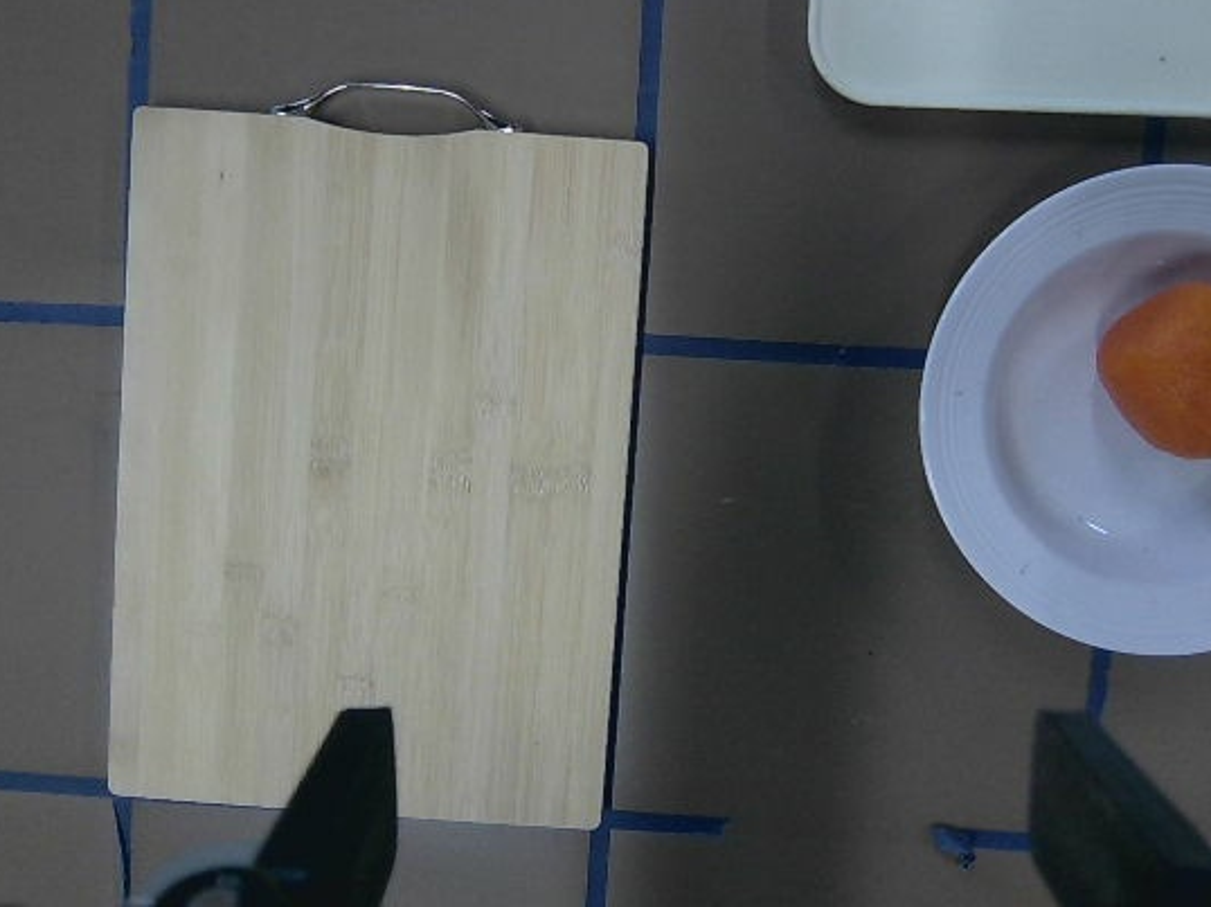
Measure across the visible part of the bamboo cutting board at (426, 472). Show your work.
Real size ~ 24.4 cm
Edges: (120, 450), (625, 487)
Size in the image = sqrt((625 - 120)**2 + (487 - 450)**2) = 506 px
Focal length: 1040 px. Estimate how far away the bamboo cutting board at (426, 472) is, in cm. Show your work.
Distance = focal length * real size / size in the image = 1040 * 24.4 / 506 = 50.2 cm
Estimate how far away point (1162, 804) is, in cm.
12.1
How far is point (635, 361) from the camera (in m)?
0.505
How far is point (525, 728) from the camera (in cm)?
51.0
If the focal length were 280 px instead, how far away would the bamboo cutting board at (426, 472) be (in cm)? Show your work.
Distance = focal length * real size / size in the image = 280 * 24.4 / 506 = 13.5 cm
